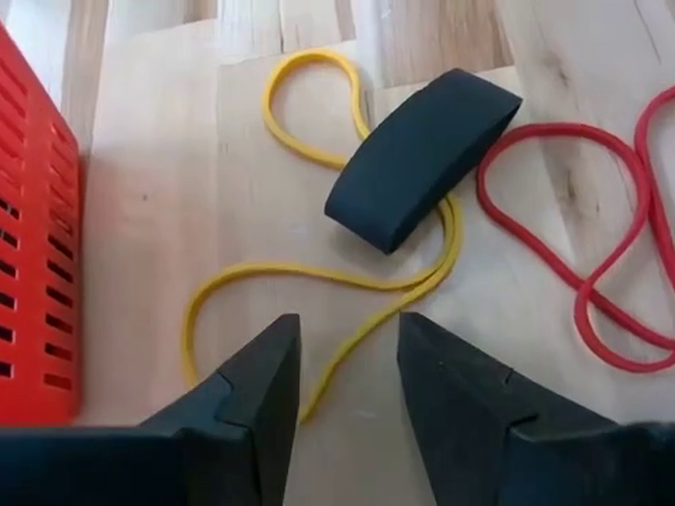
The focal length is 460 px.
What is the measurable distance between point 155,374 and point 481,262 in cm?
8.8

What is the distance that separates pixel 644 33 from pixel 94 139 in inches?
6.56

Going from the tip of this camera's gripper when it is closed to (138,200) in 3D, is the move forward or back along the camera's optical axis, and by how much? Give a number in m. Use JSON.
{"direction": "forward", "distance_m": 0.025}

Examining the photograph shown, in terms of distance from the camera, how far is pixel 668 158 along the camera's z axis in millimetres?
117

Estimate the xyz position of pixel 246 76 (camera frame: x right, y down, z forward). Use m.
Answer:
(-0.029, -0.057, 0.145)

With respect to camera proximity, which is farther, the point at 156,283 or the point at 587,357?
the point at 156,283

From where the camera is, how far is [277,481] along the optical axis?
2.92 inches

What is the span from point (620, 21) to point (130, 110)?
5.91 inches

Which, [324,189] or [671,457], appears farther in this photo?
[324,189]

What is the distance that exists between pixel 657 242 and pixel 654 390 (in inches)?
1.34

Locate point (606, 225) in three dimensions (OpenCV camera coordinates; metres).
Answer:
(0.065, -0.007, 0.113)

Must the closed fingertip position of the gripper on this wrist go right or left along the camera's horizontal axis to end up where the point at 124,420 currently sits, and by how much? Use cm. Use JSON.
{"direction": "left", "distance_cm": 5.9}

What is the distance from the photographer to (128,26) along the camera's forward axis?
161mm

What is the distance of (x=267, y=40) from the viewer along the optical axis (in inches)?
5.85

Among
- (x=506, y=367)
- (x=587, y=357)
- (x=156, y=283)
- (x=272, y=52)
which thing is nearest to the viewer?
(x=506, y=367)

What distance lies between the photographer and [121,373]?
117 millimetres

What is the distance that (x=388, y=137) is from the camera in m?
0.11

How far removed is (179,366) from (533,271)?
3.61 inches

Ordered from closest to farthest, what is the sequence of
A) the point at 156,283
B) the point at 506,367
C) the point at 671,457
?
the point at 671,457, the point at 506,367, the point at 156,283

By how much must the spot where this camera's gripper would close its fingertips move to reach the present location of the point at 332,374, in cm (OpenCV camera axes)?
(-0.6, 0.9, 0.0)

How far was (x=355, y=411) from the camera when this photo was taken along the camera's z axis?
106 mm

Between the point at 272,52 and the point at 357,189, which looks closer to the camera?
the point at 357,189

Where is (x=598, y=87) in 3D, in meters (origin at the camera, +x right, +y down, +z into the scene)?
(0.070, -0.044, 0.126)

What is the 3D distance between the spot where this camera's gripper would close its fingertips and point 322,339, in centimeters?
0.9

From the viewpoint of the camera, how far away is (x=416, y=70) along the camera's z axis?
5.36 inches

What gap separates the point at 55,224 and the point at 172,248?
1.21 inches

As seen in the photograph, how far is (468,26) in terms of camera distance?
0.14 m
